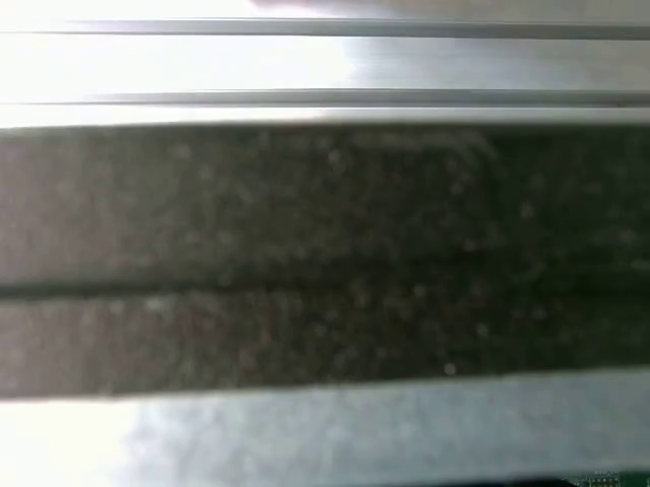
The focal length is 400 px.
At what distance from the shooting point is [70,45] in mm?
200

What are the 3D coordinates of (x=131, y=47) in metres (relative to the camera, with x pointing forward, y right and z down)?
(0.202, -0.098, -0.103)

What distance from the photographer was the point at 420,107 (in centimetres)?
20.6

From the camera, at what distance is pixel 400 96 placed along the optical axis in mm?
206

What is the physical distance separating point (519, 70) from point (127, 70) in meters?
0.202

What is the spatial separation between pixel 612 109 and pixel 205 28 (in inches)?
8.57

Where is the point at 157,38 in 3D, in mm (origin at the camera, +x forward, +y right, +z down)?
(203, -85, -108)

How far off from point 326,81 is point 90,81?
0.118 meters

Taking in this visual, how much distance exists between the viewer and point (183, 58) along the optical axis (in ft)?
0.664

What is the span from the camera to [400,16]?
0.209 m

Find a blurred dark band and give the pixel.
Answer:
(326, 253)

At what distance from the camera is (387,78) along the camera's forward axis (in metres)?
0.206

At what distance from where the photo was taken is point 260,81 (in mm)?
203

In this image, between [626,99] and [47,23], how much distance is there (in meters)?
0.302

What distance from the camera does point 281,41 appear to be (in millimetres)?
206
